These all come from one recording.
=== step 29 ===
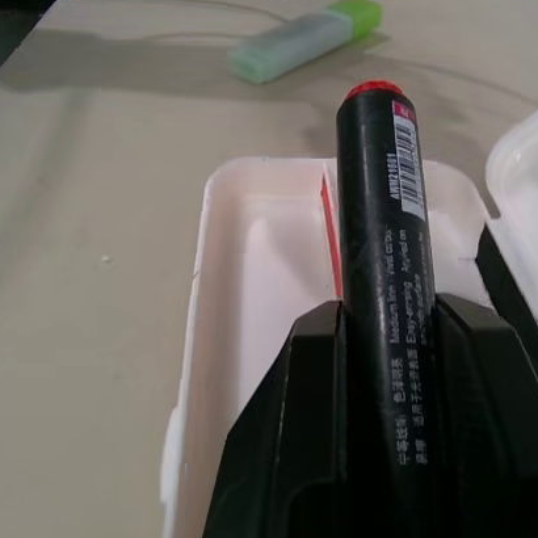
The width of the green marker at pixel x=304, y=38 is 2.4 centimetres.
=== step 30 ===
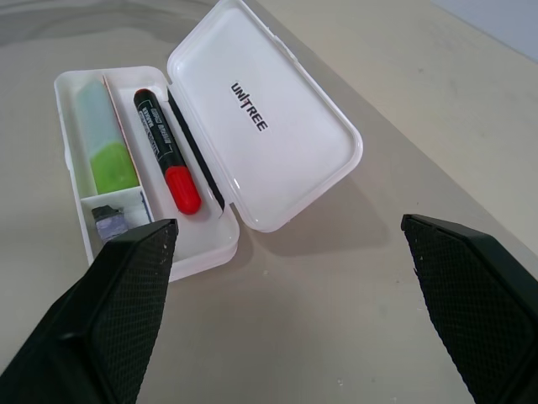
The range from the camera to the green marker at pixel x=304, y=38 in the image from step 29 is 25.9 centimetres.
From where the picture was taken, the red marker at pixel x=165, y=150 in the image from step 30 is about 23.5 centimetres away.
